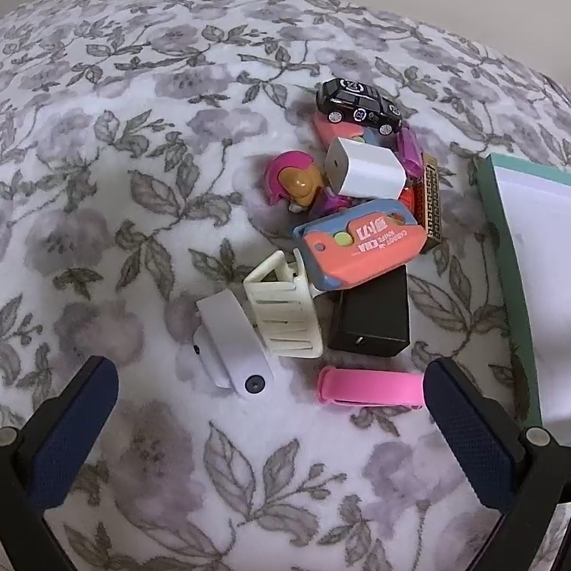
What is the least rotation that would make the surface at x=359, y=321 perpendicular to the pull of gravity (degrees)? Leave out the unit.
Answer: 3
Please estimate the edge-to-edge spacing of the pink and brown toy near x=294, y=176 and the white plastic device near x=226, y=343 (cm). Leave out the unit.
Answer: 8.0
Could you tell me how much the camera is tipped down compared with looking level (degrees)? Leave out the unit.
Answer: 67
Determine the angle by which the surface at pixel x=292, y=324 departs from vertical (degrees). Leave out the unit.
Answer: 39
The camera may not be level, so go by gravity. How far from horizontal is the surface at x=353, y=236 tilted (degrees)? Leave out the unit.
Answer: 6
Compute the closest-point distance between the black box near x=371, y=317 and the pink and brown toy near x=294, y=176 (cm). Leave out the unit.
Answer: 6.7
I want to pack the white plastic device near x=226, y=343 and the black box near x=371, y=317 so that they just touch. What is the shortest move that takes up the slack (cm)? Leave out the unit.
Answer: 4.0
